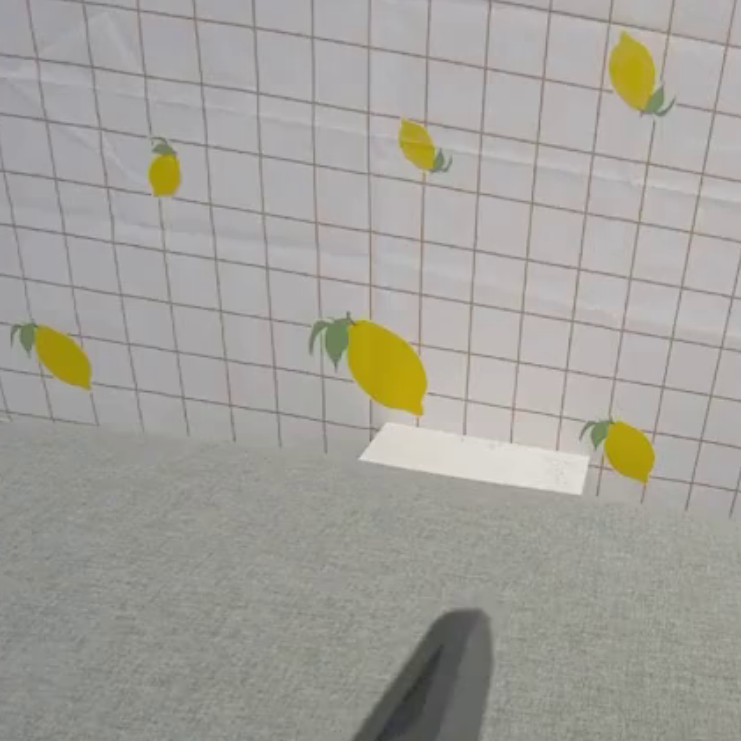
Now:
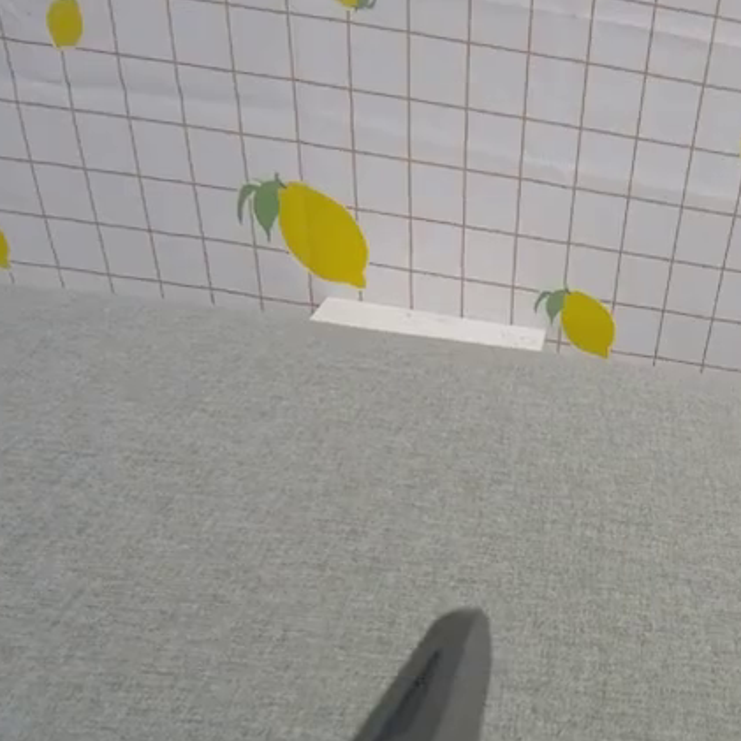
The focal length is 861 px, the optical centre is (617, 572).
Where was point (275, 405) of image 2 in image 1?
[394, 559]
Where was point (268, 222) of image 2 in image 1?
[336, 355]
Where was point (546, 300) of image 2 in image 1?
[591, 429]
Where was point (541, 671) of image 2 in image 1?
out of view
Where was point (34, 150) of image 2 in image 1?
[125, 285]
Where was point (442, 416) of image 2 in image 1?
[541, 570]
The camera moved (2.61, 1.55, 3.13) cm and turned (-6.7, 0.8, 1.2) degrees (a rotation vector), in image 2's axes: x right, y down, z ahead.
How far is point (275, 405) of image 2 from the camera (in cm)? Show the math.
Match in image 1: (394, 559)
Lens distortion: small
Corrected for the turn = (394, 559) rotated by (6.7, -0.8, -1.2) degrees = (378, 462)
Shift in x = 378 - 275 = 103 px
Pixels from centre = 378 - 617 = -239 px
Depth = (focal length * move right - pixels from centre * move ahead) / shift = (861 * 2.61 - (-239) * 3.13) / 103 = (2247.21 - (-748.07)) / 103 = 2995.28 / 103 = 29.1 cm
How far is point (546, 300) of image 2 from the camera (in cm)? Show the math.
Match in image 1: (591, 429)
Lens distortion: small
Corrected for the turn = (591, 429) rotated by (6.7, -0.8, -1.2) degrees = (574, 324)
Shift in x = 574 - 546 = 28 px
Pixels from centre = 574 - 617 = -43 px
Depth = (focal length * move right - pixels from centre * move ahead) / shift = (861 * 2.61 - (-43) * 3.13) / 28 = (2247.21 - (-134.59)) / 28 = 2381.8 / 28 = 85.1 cm
